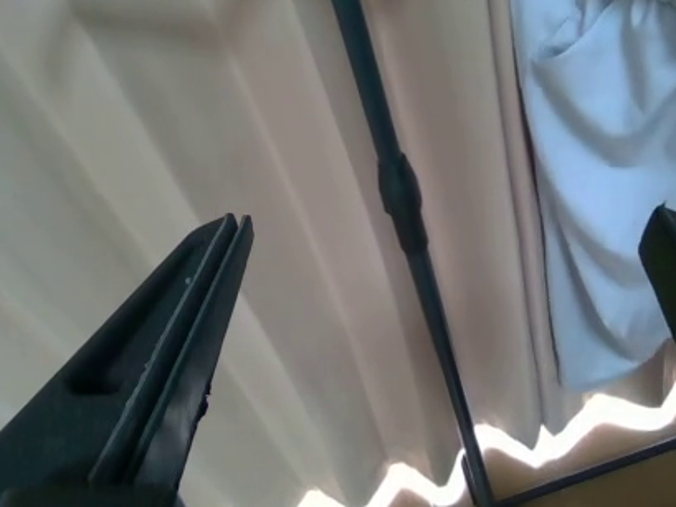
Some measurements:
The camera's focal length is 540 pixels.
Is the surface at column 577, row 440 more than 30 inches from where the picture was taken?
Yes.
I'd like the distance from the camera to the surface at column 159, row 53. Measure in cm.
The depth is 53.6 centimeters.
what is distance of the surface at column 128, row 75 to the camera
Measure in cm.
I'd estimate 53.2 centimeters.
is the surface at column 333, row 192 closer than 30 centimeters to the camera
No.
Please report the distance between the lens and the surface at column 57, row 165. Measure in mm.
Around 616 millimeters.
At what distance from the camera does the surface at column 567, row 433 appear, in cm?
104.0 centimeters, roughly.
